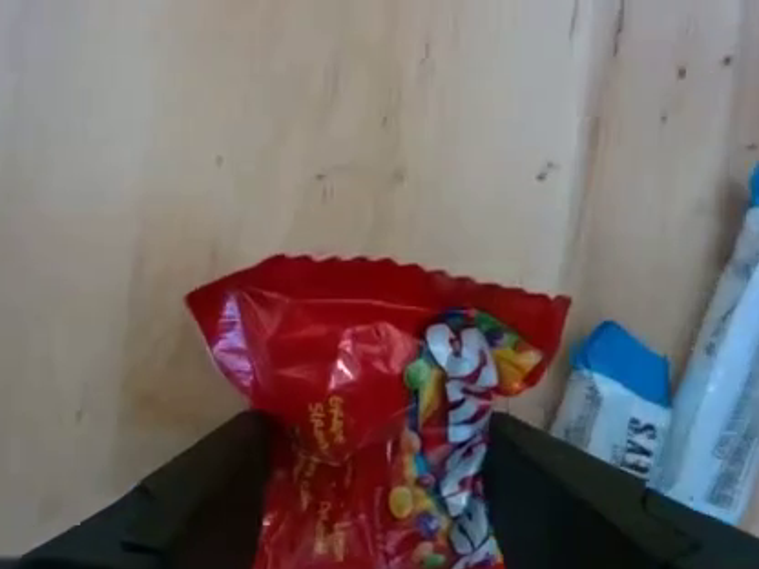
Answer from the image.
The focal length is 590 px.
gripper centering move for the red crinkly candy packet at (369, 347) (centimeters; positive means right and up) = 0, 2
